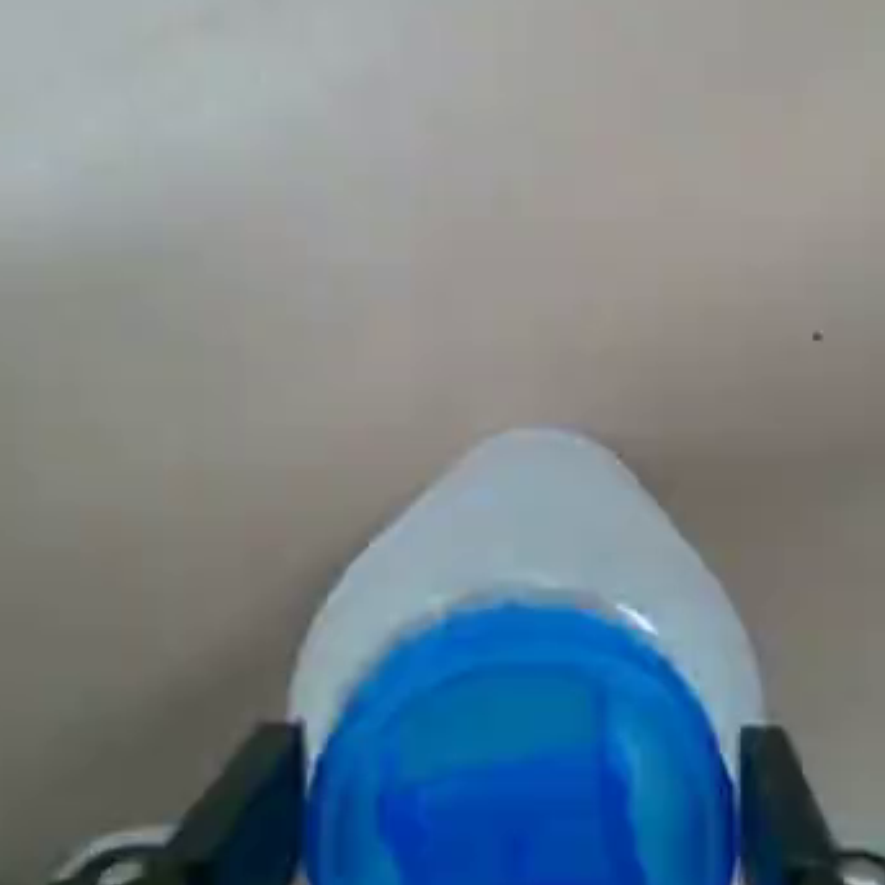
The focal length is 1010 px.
What's the depth to the blue-capped bottle? Tell me briefly. About 0.133 m.
What distance is the blue cap from the robot's fingertips? Answer in a sentence. Distance is 0.032 m.
